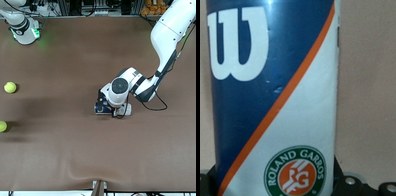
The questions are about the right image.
Q1. fingertips—the blue-and-white Wilson can at <275, 87> distance (centimetres)? Leave out the unit.
A1. 9.5

